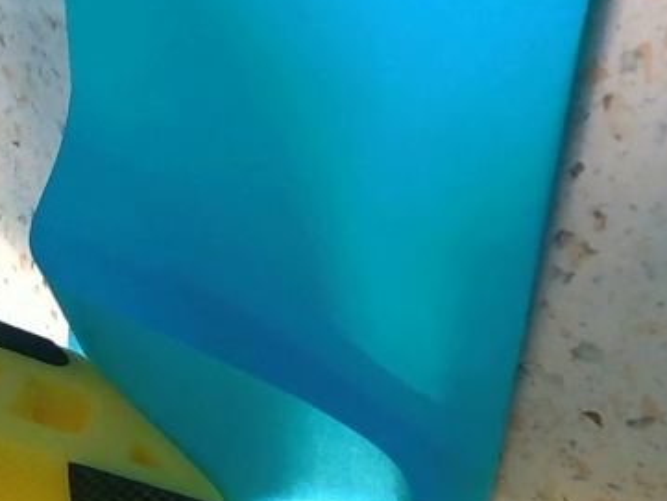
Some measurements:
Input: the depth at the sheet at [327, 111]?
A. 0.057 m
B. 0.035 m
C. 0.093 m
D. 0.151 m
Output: C
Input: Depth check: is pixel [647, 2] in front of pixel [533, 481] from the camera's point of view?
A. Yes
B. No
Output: A
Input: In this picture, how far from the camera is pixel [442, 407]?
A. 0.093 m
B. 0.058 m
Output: A
